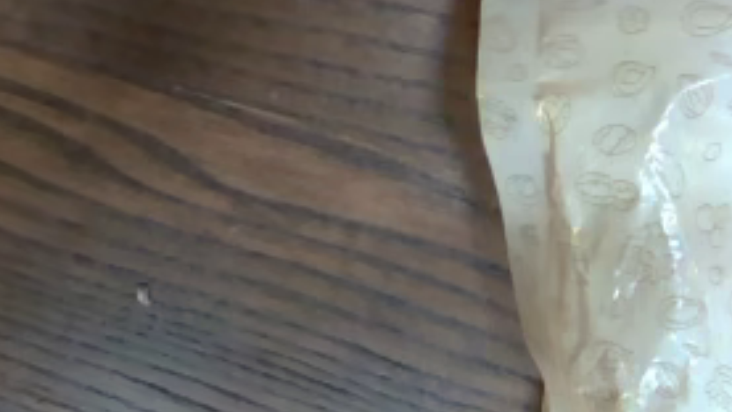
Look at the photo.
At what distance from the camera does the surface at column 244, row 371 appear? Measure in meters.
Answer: Approx. 0.164 meters.
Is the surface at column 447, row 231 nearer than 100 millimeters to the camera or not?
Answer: No.
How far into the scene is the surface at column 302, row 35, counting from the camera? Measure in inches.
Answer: Approx. 5.8 inches.
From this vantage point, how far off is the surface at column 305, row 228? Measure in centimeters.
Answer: Approx. 15.6 centimeters.
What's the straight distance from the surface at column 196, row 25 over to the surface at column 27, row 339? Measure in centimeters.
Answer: Approx. 7.0 centimeters.
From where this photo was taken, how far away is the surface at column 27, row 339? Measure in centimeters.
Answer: Approx. 16.3 centimeters.
